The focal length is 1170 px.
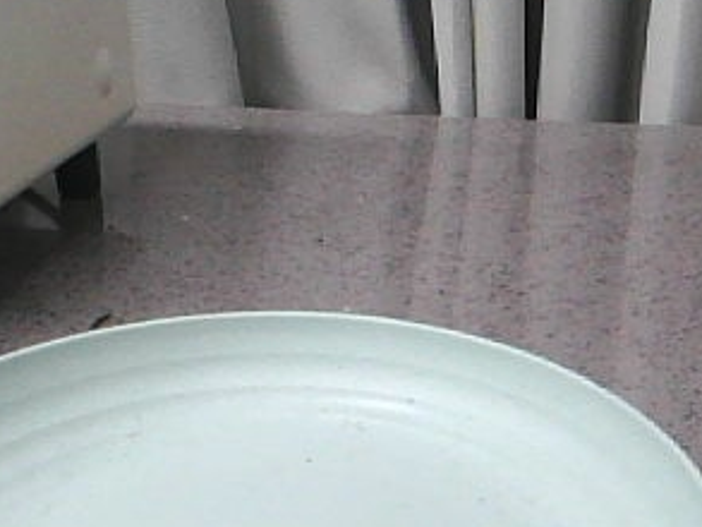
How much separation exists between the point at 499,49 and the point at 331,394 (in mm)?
367

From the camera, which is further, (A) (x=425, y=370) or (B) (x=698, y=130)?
(B) (x=698, y=130)

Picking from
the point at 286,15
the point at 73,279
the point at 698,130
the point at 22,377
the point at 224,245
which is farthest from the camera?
the point at 286,15

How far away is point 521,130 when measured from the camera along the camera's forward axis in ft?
2.06

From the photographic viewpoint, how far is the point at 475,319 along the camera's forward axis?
15.74 inches

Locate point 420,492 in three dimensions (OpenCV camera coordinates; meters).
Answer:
(0.017, 0.057, 0.291)

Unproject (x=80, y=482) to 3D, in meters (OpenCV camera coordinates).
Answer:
(-0.068, 0.055, 0.299)

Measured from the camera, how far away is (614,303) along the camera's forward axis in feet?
1.35

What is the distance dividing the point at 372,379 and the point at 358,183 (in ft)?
0.74

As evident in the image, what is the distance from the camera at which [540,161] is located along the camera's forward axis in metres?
0.58

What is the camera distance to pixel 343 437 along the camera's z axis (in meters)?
0.32

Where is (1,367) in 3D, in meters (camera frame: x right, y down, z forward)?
(-0.091, 0.027, 0.314)

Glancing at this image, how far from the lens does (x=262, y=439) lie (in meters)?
0.32

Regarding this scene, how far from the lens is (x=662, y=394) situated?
13.70 inches

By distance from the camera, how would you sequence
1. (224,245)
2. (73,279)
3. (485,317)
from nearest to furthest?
1. (485,317)
2. (73,279)
3. (224,245)

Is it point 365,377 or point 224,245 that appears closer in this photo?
point 365,377

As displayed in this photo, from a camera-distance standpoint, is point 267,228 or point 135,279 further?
point 267,228

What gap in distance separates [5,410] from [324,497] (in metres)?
0.09

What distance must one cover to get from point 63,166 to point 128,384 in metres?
0.20

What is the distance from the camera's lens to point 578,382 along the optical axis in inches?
11.41

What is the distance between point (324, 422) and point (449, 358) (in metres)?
0.04

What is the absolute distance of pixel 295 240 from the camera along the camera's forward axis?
1.552ft

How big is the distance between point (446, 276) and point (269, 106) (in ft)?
1.00
